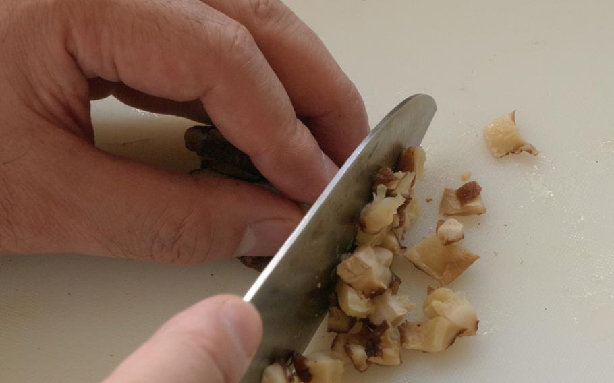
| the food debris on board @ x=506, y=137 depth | 0.259m |
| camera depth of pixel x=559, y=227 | 0.245m |
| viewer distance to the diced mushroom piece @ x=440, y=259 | 0.238m |
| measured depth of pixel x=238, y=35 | 0.223m |
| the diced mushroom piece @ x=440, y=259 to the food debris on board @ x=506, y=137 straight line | 0.043m |
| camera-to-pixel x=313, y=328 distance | 0.232m |
